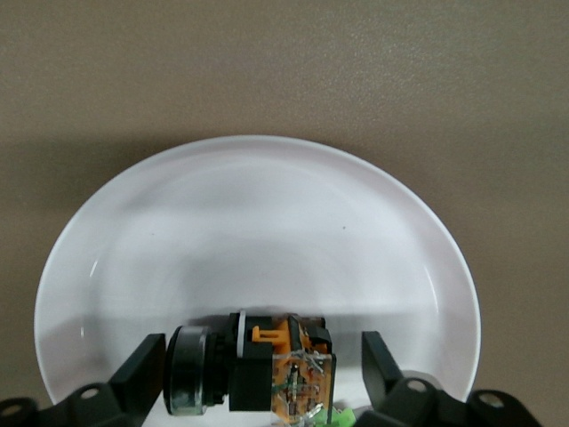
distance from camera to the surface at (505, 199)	149 millimeters
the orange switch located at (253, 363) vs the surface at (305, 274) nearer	The orange switch located at (253, 363)
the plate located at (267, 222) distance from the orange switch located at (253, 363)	55 millimeters
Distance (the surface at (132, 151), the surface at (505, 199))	161 millimeters
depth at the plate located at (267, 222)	146 millimeters
